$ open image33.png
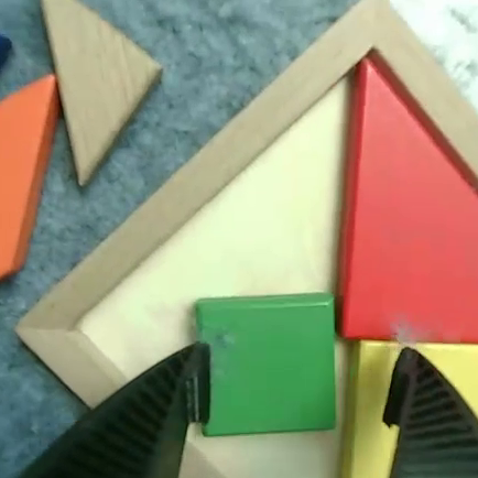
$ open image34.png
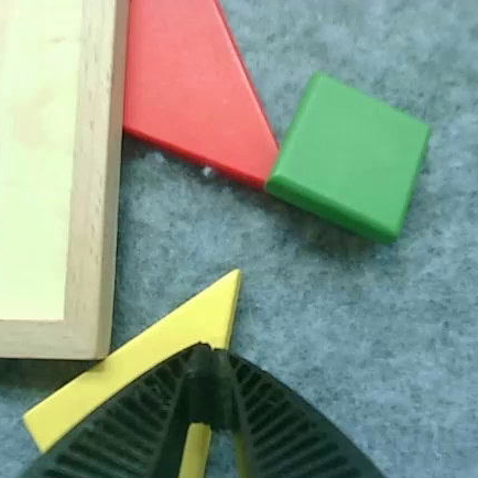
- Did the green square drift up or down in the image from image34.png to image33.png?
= down
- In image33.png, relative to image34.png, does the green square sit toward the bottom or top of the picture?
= bottom
